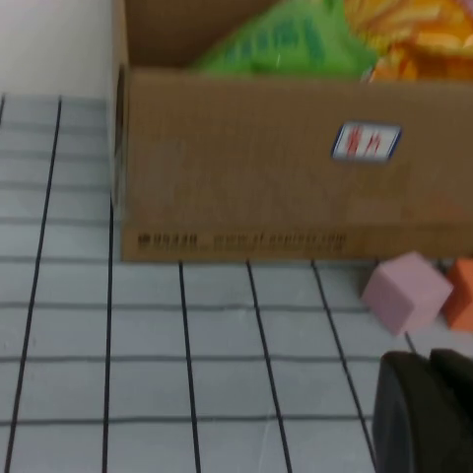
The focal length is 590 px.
For grasp planning: is the width of the pink cube seen at (406, 293) less than 2 centimetres? Yes or no?
no
In this wrist photo, which way must the pink cube seen at (406, 293) be shifted sideways to sit at the horizontal centre?
left
